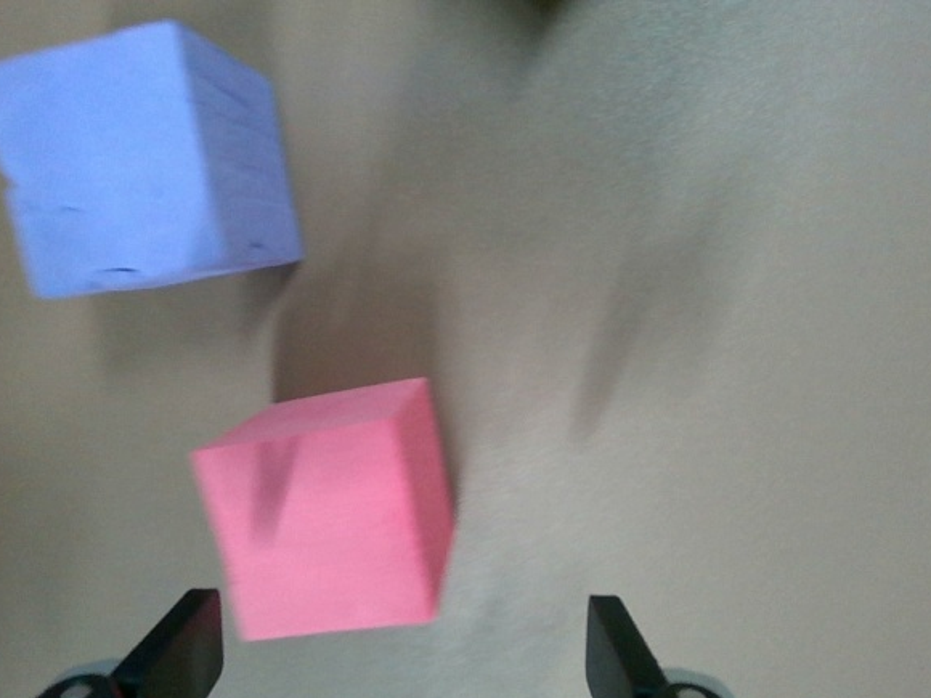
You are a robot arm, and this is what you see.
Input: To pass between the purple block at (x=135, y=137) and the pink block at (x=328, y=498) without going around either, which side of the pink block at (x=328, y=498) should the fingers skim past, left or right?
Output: left
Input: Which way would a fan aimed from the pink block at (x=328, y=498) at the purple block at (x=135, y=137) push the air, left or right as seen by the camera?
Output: left
